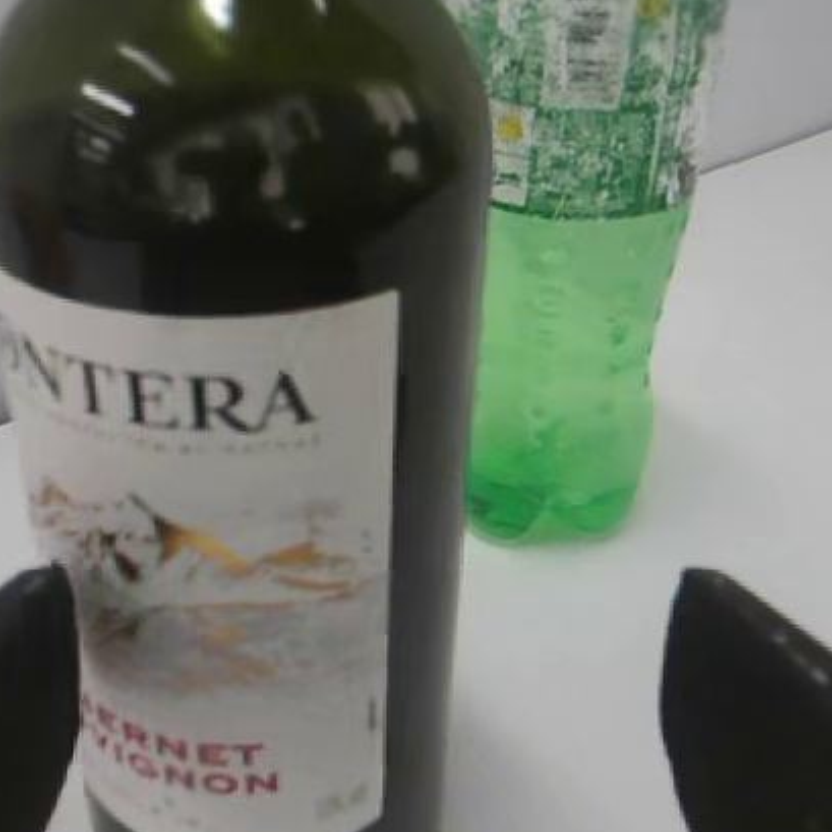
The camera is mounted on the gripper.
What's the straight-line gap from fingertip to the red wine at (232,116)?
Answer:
6.4 cm.
